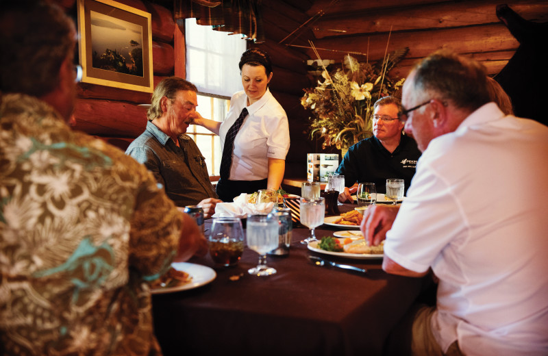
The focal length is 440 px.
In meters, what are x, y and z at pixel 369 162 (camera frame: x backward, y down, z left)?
(-3.59, -0.12, -0.77)

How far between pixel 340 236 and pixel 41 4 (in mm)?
1348

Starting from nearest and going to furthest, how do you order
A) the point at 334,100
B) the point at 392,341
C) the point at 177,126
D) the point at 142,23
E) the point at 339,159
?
the point at 392,341, the point at 177,126, the point at 142,23, the point at 334,100, the point at 339,159

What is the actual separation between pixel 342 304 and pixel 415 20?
4871 mm

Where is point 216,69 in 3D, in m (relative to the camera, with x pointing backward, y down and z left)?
(-4.54, -1.11, 0.58)

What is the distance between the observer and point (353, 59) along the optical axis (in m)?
4.70

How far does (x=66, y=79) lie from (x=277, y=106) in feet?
8.74

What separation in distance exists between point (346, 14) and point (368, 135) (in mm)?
1853

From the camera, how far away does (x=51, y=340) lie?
81 cm

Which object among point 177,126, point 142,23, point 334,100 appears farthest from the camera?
point 334,100

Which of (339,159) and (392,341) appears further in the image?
(339,159)

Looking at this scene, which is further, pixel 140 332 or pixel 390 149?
pixel 390 149

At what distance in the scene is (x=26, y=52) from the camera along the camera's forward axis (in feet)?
2.72

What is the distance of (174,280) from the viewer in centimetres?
119

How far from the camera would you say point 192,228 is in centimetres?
118

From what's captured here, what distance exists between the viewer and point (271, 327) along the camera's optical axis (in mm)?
997

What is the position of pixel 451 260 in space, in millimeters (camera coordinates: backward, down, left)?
(-1283, 238, -513)

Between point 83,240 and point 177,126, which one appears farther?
point 177,126

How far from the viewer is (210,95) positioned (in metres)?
4.46

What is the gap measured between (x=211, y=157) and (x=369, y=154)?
175 cm

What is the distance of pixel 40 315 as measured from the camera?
80cm

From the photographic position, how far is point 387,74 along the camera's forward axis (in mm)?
5207

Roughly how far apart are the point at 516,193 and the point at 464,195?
0.16 metres
